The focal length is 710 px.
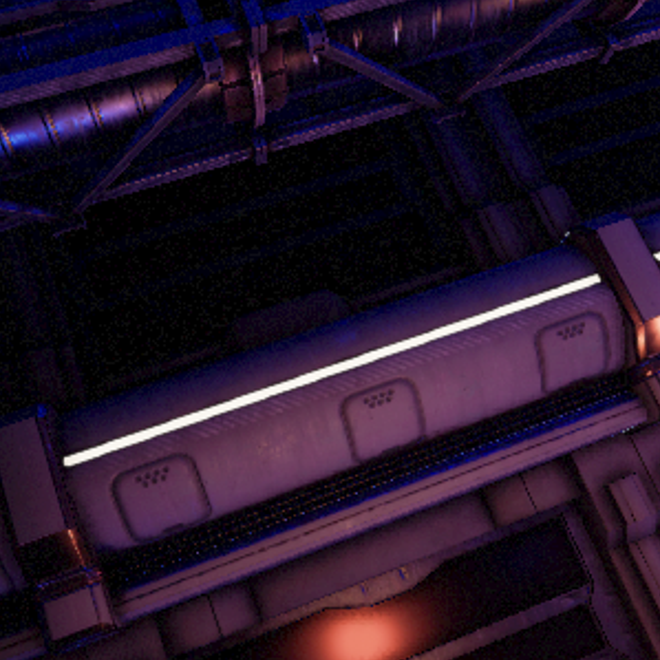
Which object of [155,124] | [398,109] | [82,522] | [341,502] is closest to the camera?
[155,124]

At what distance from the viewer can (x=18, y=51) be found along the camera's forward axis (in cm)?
374

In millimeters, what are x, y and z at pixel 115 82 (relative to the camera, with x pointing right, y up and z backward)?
(-1133, 1279, -3823)

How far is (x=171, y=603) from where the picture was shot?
5200mm

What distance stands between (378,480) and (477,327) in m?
1.48

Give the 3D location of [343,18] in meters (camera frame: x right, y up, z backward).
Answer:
(0.07, 1.69, -4.08)

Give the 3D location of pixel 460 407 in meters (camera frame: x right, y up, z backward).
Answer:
(1.04, -0.65, -5.69)

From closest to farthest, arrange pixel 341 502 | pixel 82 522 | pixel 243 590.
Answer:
1. pixel 82 522
2. pixel 341 502
3. pixel 243 590

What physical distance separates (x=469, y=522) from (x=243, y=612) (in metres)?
2.16

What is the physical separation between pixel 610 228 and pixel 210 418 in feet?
12.0

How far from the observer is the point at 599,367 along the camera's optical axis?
601 cm

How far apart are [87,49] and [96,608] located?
11.8ft

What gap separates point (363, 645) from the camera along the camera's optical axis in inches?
236

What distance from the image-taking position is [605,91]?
829 cm

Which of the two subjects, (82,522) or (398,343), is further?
(398,343)

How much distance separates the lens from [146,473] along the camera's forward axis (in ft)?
16.8

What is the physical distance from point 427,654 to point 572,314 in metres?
3.15

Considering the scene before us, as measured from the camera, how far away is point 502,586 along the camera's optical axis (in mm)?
6272

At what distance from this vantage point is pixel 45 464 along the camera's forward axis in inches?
197

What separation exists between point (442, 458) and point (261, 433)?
1.57 m

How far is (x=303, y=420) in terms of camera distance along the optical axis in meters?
5.37

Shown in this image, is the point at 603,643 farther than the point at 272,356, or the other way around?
the point at 603,643

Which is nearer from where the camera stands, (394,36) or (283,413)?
(394,36)
